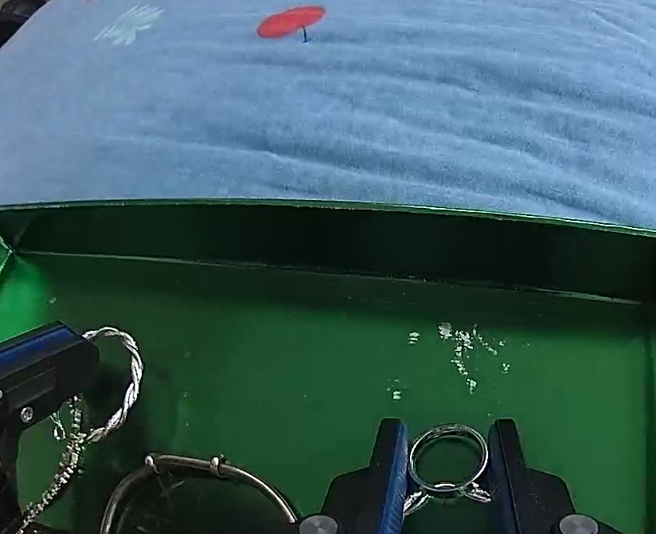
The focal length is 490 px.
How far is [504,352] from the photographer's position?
13.1 cm

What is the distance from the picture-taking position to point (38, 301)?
0.634 ft

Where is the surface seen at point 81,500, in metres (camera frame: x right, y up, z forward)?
(-0.087, -0.073, 0.137)

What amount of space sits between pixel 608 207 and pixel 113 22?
441 millimetres

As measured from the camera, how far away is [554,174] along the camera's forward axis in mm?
172

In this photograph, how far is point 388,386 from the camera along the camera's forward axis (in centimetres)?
13.5

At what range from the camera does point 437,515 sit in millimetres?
111

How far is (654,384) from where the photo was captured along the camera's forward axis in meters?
0.11

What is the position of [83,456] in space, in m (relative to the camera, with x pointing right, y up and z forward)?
(-0.088, -0.061, 0.146)

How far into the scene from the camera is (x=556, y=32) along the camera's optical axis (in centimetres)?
23.2

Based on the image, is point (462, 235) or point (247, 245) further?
point (247, 245)

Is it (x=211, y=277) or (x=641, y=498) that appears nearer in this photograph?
(x=641, y=498)

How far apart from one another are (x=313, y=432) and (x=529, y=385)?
6.2cm

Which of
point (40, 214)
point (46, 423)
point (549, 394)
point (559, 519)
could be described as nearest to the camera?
point (559, 519)

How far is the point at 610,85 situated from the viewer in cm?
19.7

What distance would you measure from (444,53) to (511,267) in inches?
5.76

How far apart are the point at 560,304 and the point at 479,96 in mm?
115

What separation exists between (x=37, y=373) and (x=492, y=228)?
0.14m

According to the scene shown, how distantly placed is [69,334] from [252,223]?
74 mm

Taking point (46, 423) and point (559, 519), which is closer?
point (559, 519)

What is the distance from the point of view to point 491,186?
17.5 cm

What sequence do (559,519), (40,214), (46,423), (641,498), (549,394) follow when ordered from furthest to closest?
(40,214) > (46,423) > (549,394) > (641,498) > (559,519)

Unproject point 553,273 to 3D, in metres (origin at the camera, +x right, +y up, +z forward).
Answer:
(0.065, -0.001, 0.132)
